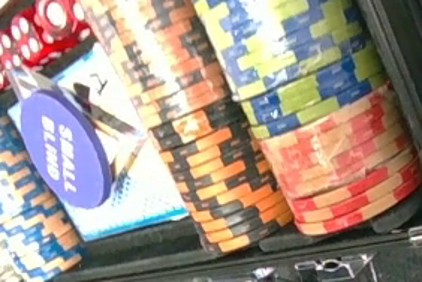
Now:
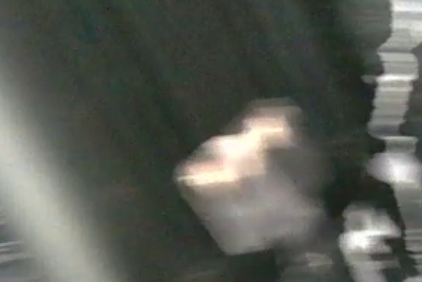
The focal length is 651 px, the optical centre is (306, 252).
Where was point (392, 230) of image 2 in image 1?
out of view
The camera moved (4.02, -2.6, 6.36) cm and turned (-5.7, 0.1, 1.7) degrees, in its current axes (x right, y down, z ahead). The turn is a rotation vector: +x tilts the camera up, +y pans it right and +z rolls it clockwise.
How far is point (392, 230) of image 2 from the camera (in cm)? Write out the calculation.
Same point in image 1: out of view, so can't triangulate
Estimated depth ≈ 13.3 cm
